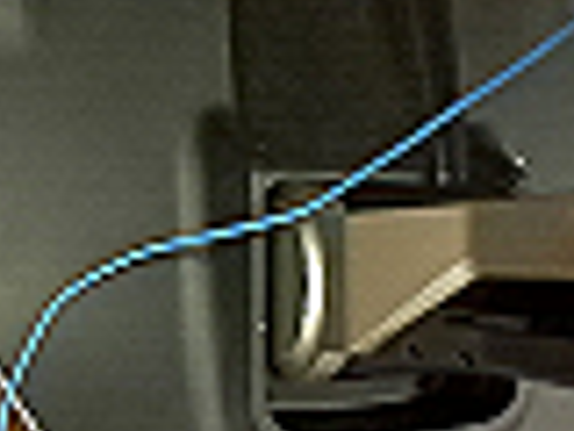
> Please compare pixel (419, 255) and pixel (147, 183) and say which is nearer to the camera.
pixel (419, 255)
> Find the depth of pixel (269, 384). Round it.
~43 centimeters
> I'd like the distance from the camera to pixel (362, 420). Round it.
~44 centimeters
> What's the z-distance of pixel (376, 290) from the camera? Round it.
~32 centimeters
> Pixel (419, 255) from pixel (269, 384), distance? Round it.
~17 centimeters
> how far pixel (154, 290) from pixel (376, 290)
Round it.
~15 centimeters
